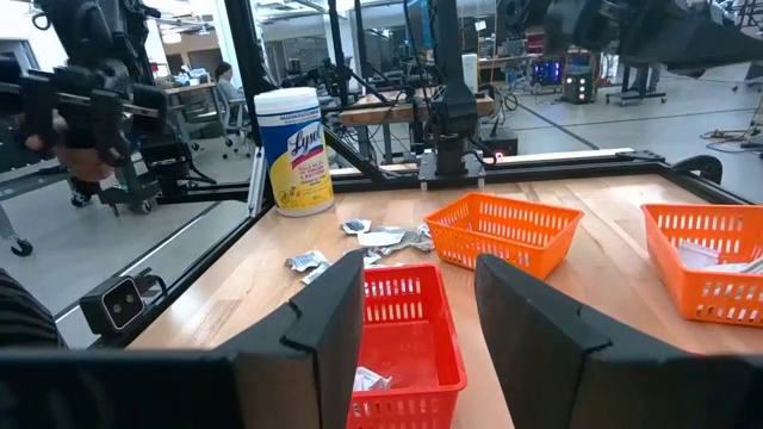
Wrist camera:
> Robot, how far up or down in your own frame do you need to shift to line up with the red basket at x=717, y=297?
13.4 cm down
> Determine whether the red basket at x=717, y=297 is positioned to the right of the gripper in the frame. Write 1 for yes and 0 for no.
1
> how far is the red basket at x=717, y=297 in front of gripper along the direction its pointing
about 20.1 cm
